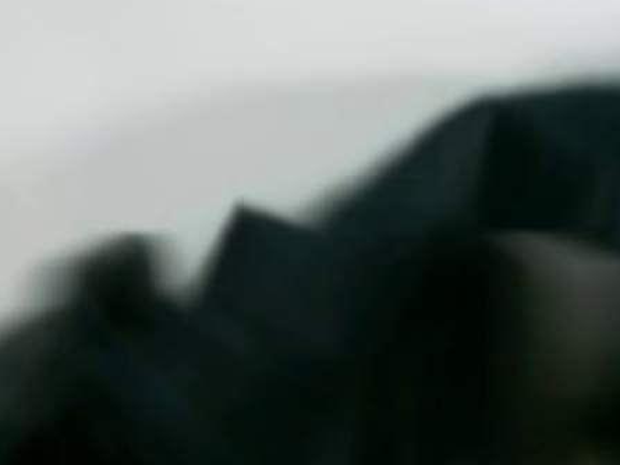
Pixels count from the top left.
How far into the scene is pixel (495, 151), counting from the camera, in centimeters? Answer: 12.1 cm
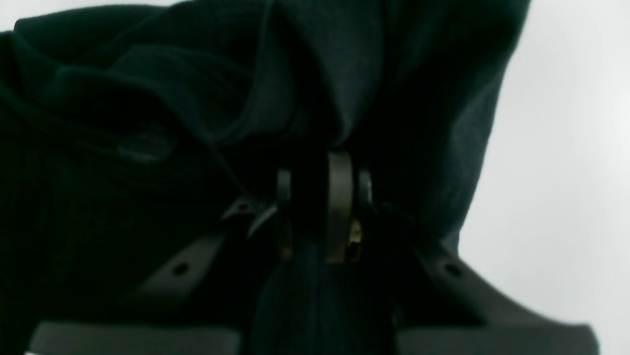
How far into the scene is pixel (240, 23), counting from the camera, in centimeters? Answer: 11.2 cm
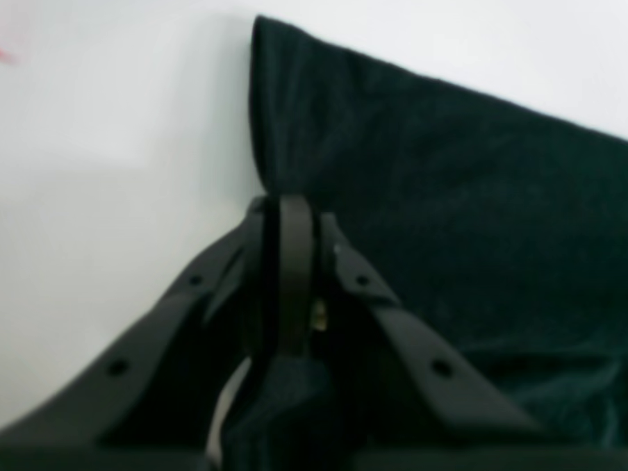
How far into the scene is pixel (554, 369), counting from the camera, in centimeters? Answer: 17.4 cm
